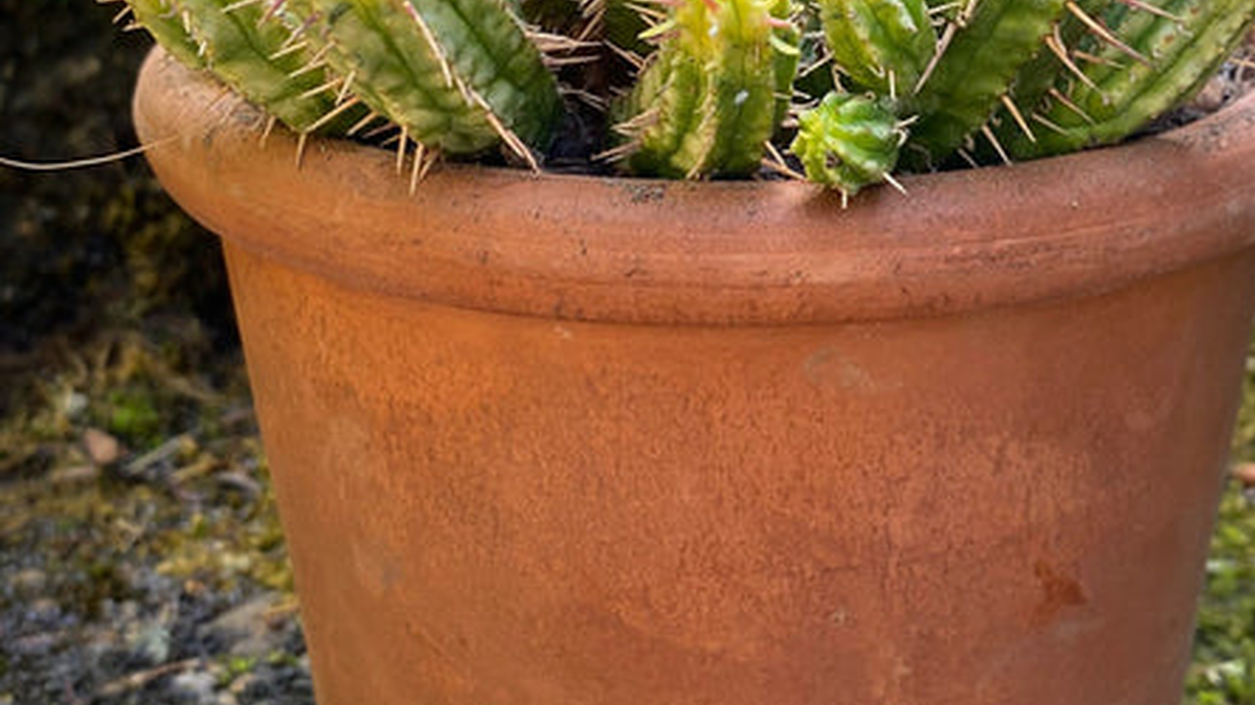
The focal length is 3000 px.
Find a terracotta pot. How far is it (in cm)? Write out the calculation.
Position in the image: (748, 559)
Opposite edges: (308, 610), (1214, 492)
Size in pixels = √((1214 − 308)² + (610 − 492)²) = 914 px
True size ≈ 12.3 cm
Distance from the camera = focal length × true size ÷ size in pixels = 3000 × 12.3 ÷ 914 = 40.4 cm
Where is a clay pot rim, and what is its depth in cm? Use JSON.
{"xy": [762, 215], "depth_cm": 37.3}
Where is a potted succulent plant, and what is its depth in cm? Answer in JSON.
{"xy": [909, 131], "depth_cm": 39.1}
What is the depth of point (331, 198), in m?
0.387
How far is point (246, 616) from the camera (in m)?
0.544
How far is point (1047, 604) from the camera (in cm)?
40.8
